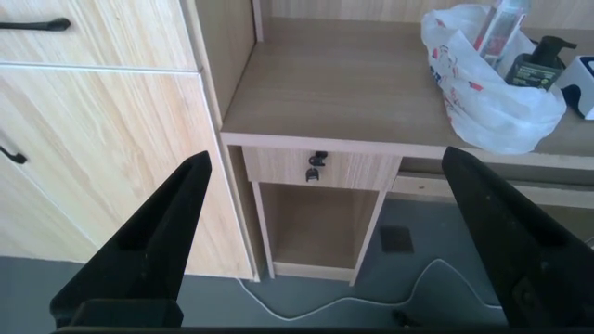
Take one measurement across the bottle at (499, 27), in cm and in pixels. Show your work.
Real span ≈ 5.3 cm
Endpoints: (486, 20), (513, 35)
Span in the image = √((513 - 486)² + (35 - 20)²) = 31 px
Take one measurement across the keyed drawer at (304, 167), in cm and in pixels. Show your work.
Real span ≈ 28.1 cm
Endpoints: (246, 164), (396, 173)
Span in the image = √((396 - 246)² + (173 - 164)²) = 150 px
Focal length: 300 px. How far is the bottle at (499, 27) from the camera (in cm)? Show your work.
Distance = focal length · real span / span in the image = 300 · 5.3 / 31 = 51.3 cm
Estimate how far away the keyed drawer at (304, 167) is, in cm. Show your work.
Distance = focal length · real span / span in the image = 300 · 28.1 / 150 = 56.2 cm
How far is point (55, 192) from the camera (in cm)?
72.9
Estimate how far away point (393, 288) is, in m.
1.020
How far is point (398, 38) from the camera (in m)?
0.712
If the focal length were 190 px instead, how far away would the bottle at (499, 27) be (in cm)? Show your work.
Distance = focal length · real span / span in the image = 190 · 5.3 / 31 = 32.5 cm
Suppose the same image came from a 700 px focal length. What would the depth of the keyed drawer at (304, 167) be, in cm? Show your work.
Distance = focal length · real span / span in the image = 700 · 28.1 / 150 = 131.1 cm
